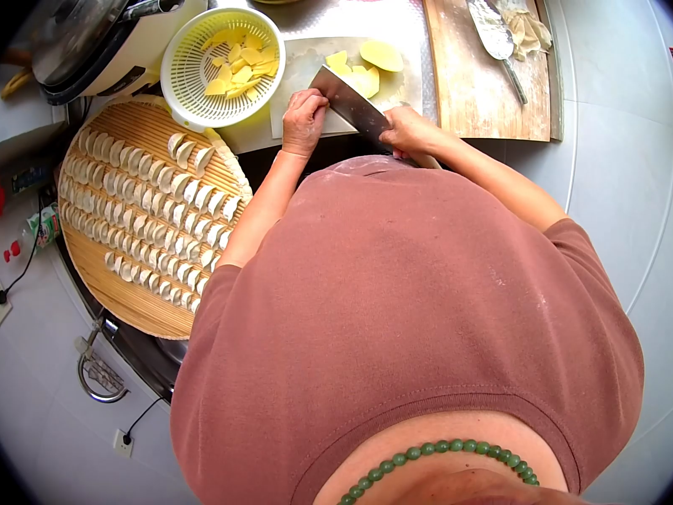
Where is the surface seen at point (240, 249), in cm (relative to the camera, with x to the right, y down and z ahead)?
(-13.1, -0.4, 33.8)

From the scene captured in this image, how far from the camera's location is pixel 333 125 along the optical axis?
1.466ft

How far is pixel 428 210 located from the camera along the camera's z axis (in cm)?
19.5

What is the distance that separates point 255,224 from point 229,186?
142mm

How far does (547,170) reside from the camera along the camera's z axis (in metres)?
0.524

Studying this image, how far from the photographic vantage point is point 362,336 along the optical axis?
15.3 cm

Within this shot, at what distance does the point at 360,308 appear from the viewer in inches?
6.54

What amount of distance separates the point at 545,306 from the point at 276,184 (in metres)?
0.381

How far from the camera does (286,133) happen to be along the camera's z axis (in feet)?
1.281

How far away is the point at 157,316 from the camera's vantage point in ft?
1.848

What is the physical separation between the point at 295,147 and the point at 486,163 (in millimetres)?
293

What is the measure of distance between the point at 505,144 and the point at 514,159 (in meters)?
0.060

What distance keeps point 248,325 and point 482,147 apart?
88.1 centimetres

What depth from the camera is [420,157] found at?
0.392 meters

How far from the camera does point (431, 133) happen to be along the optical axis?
314mm

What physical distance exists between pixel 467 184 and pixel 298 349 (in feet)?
0.627

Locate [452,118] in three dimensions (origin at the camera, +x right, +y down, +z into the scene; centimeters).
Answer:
(23.1, -27.1, 43.5)

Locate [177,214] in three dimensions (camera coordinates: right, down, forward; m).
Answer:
(-0.315, -0.074, 0.438)
